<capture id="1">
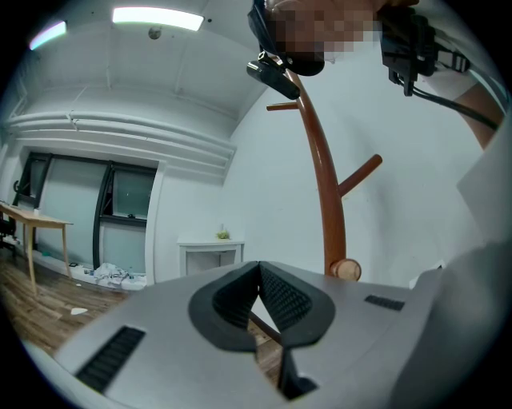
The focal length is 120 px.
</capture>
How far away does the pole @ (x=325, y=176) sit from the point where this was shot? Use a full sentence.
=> The pole @ (x=325, y=176) lies at roughly 0.115 metres from the camera.
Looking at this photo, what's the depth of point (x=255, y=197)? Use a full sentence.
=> Looking through the camera, point (x=255, y=197) is about 1.110 metres away.
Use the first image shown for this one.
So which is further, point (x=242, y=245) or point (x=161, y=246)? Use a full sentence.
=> Comparing point (x=242, y=245) with point (x=161, y=246), the object at greater depth is point (x=161, y=246).
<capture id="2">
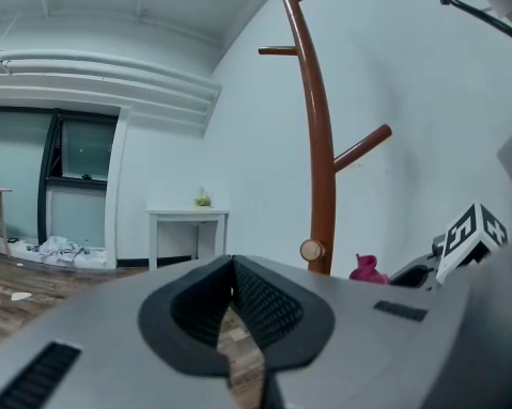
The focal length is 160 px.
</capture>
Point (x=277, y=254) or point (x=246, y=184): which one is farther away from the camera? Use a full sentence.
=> Comparing how far point (x=277, y=254) and point (x=246, y=184) are from the camera, the farther is point (x=246, y=184).
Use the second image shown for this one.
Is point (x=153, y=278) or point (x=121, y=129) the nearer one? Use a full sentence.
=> Looking at point (x=153, y=278) and point (x=121, y=129), what sits nearer the lens is point (x=153, y=278).
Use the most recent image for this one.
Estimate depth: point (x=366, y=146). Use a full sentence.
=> Point (x=366, y=146) sits 0.148 metres from the camera.
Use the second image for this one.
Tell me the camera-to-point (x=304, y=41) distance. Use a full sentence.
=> Along the camera's viewing axis, point (x=304, y=41) is 0.144 metres out.
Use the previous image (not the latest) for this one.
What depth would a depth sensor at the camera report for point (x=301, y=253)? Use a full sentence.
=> The distance between the lens and point (x=301, y=253) is 0.619 metres.
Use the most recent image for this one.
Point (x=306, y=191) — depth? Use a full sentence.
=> The range from the camera to point (x=306, y=191) is 0.704 metres.
